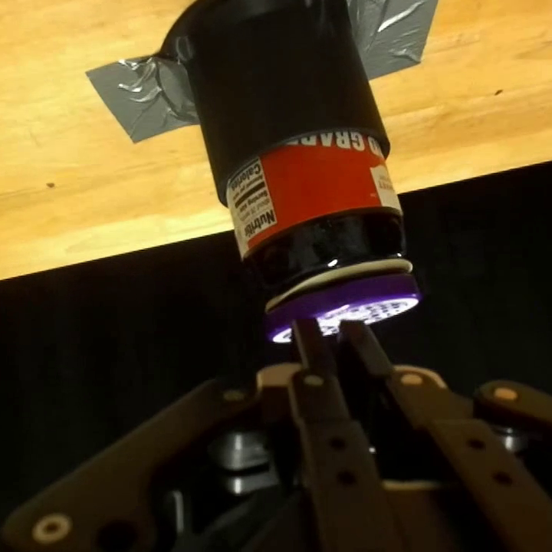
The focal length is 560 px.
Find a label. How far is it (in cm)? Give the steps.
Position in the image: (321, 177)
Edges: (229, 209), (384, 165)
Size in pixels = sqrt((384 - 229)^2 + (209 - 165)^2) = 161 px
True size ≈ 6.6 cm
Depth = focal length * true size / size in pixels = 560 * 6.6 / 161 = 23.0 cm
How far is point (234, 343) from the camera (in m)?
0.789
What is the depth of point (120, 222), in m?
0.430
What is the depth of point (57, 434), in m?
0.751
